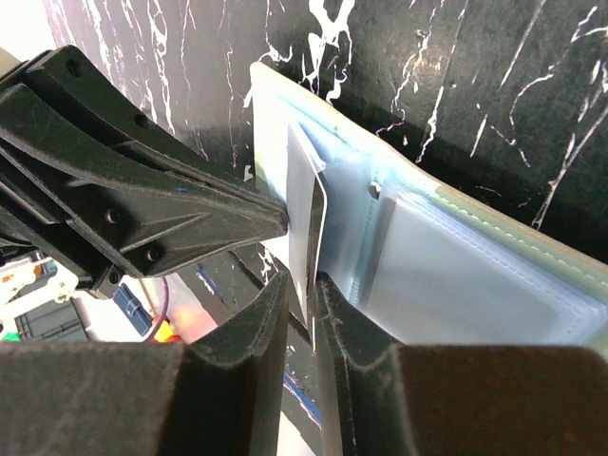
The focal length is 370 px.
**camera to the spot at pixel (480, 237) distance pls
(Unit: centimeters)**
Roughly 9.9cm.

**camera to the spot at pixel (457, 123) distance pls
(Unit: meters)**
Roughly 0.105m.

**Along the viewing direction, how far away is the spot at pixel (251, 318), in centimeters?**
Roughly 9.5cm.

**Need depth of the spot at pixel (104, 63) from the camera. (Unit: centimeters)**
Roughly 36.1cm.

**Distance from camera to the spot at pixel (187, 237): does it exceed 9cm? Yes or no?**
Yes.

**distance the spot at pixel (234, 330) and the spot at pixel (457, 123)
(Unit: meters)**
Roughly 0.082m.

